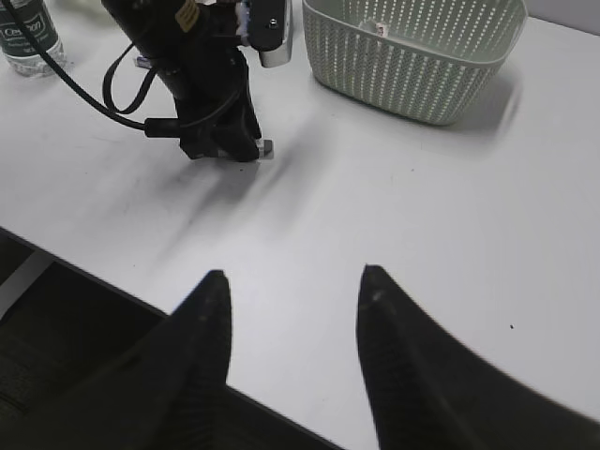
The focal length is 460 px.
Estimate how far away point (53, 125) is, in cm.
45.9
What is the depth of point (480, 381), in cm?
7.1
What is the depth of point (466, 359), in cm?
7.8
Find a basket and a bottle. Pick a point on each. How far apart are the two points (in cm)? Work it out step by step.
Basket: at (417, 60), depth: about 41.2 cm
Bottle: at (22, 55), depth: about 47.4 cm
Gap in the image plane: about 39.0 cm
Depth gap = 47.4 - 41.2 = 6.2 cm
Total distance = sqrt(gap in the image plane^2 + depth gap^2) = sqrt(39.0^2 + 6.2^2) = 39.5 cm
